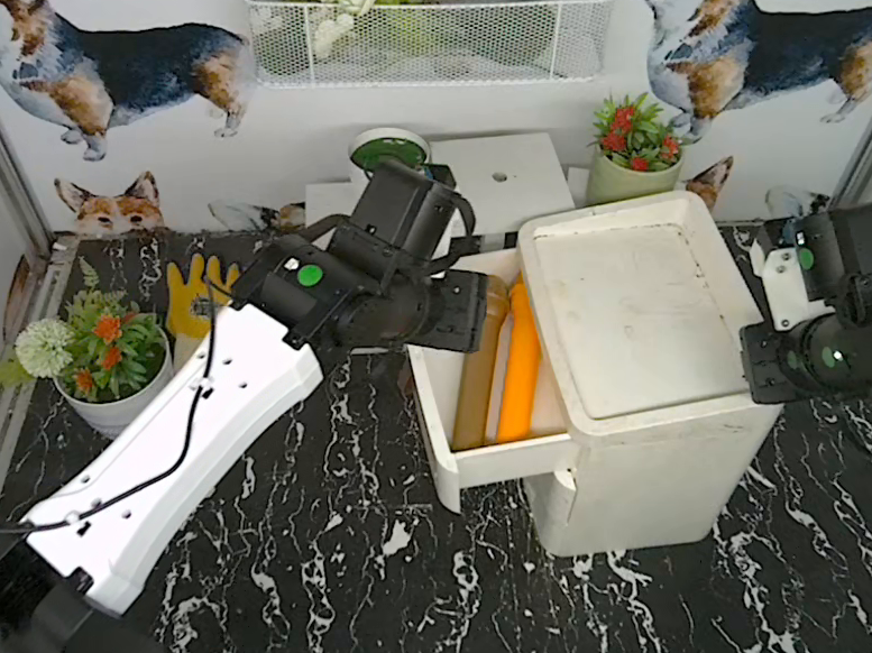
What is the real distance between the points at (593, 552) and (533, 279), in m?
0.32
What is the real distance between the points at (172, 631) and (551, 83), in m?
0.71
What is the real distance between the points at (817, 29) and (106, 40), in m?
0.88
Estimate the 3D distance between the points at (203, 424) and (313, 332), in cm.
8.1
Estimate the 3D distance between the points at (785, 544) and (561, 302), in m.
0.38
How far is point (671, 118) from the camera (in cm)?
114.0
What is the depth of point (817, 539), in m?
0.94
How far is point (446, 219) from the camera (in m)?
0.58
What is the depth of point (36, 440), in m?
1.03
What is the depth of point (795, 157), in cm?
118.7
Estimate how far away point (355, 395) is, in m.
1.06
